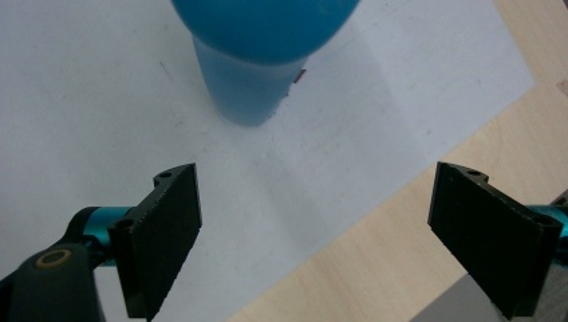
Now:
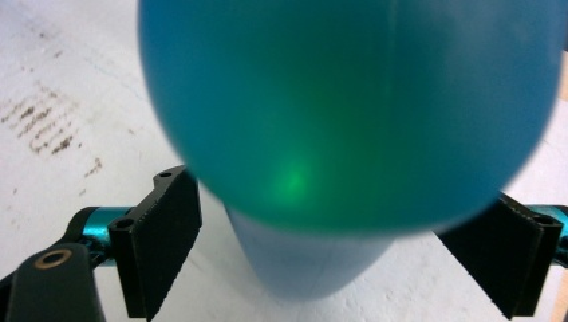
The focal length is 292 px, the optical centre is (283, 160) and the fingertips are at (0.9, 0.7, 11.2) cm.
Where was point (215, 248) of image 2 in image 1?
[185, 69]
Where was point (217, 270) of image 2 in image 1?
[184, 83]
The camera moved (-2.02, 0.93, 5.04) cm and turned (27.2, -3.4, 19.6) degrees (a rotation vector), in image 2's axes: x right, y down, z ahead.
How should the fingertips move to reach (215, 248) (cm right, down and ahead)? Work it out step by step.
In image 1: (185, 69)
Lens distortion: small
Corrected for the turn = (185, 69) rotated by (-27.2, 3.4, -19.6) degrees = (204, 243)
Parallax in x = 204 - 215 = -11 px
Pixels from centre = 204 - 283 = -79 px
Depth = (focal length · move right - pixels from centre · move ahead) / parallax = (292 · (-2.02) - (-79) · 5.04) / (-11) = (-589.84 - (-398.16)) / (-11) = -191.68 / (-11) = 17.4 cm
Right of the camera = (x - centre x) · depth / focal length = (215 - 283) · 17.4 / 292 = -4.1 cm
Down from the camera = (y - centre y) · depth / focal length = (248 - 160) · 17.4 / 292 = 5.2 cm
From the fingertips = (right, down, depth) - fingertips = (-4.1, 5.2, 17.4) - (0.9, 0.7, 11.2) = (-5.0, 4.5, 6.2) cm
If I closed now, would that point be between the fingertips? no
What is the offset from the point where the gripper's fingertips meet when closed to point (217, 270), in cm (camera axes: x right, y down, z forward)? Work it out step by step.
In image 1: (184, 83)
Lens distortion: small
Corrected for the turn = (184, 83) rotated by (-27.2, 3.4, -19.6) degrees = (206, 257)
Parallax in y = 257 - 270 = -13 px
Pixels from centre = 257 - 160 = 97 px
Depth = (focal length · move down - pixels from centre · move ahead) / parallax = (292 · 0.93 - 97 · 5.04) / (-13) = (271.56 - 488.88) / (-13) = -217.32 / (-13) = 16.7 cm
Right of the camera = (x - centre x) · depth / focal length = (217 - 283) · 16.7 / 292 = -3.8 cm
Down from the camera = (y - centre y) · depth / focal length = (270 - 160) · 16.7 / 292 = 6.3 cm
From the fingertips = (right, down, depth) - fingertips = (-3.8, 6.3, 16.7) - (0.9, 0.7, 11.2) = (-4.7, 5.6, 5.5) cm
If I closed now, would that point be between the fingertips? no
